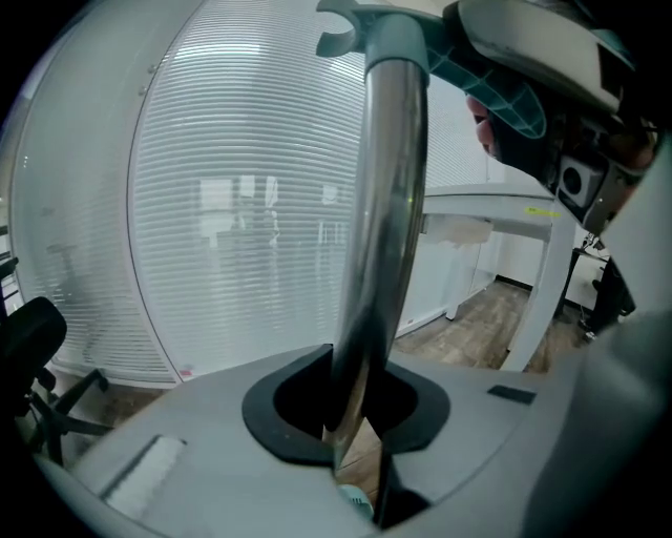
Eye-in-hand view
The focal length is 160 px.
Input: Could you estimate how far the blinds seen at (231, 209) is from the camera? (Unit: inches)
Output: 16.5 inches
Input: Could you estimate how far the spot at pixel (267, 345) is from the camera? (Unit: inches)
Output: 23.7 inches
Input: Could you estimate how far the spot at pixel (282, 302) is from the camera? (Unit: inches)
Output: 23.0 inches
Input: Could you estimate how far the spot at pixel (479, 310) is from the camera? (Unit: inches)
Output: 45.9 inches
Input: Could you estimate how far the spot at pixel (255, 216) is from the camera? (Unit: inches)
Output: 18.1 inches
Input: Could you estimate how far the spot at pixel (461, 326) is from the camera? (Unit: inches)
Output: 38.4 inches
